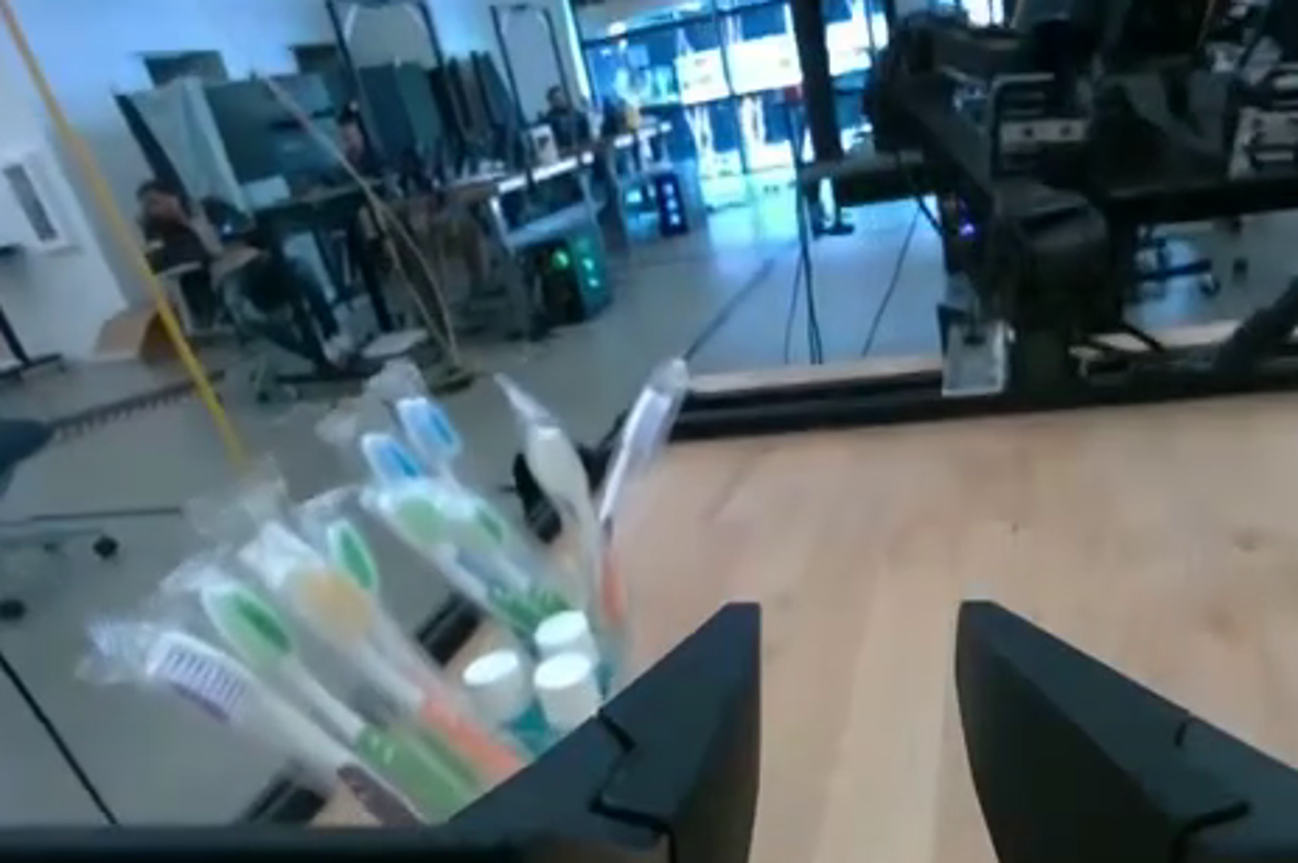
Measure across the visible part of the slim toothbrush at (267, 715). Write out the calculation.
True size: about 8.6 cm
Opposite edges: (151, 644), (399, 797)
Size in pixels = sqrt((399 - 151)^2 + (797 - 644)^2) = 291 px
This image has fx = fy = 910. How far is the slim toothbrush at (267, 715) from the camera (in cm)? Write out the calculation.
Depth = focal length * true size / size in pixels = 910 * 8.6 / 291 = 26.9 cm
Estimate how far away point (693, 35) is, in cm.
491.9
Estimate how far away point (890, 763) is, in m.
0.408
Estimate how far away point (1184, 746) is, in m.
0.069
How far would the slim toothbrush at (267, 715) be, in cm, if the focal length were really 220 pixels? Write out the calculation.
Depth = focal length * true size / size in pixels = 220 * 8.6 / 291 = 6.5 cm
